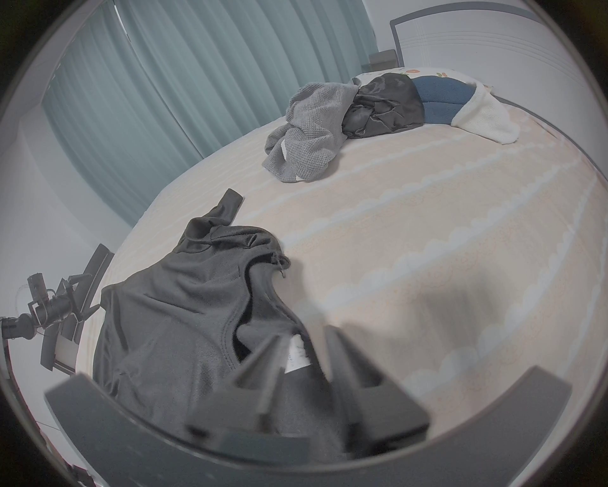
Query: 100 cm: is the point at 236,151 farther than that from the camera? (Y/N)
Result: N
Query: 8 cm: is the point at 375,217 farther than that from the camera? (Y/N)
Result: Y
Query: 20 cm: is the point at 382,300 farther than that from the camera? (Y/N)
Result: N
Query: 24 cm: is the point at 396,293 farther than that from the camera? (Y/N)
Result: N
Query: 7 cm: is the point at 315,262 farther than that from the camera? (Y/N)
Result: Y
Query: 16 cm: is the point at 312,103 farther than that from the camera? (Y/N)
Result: Y
